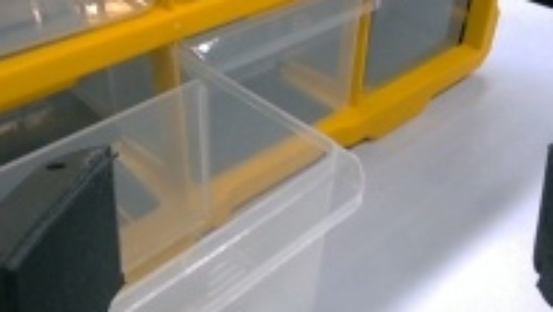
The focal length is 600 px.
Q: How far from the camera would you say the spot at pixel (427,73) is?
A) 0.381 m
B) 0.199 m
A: A
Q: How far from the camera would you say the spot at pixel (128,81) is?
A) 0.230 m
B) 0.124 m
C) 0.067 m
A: A
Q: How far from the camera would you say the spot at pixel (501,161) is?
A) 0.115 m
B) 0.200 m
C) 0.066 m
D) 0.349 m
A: D
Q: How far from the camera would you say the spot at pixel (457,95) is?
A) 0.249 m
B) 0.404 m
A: B
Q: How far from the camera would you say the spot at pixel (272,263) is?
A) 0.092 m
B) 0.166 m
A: B
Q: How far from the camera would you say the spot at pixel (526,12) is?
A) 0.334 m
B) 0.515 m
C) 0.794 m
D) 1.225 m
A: B
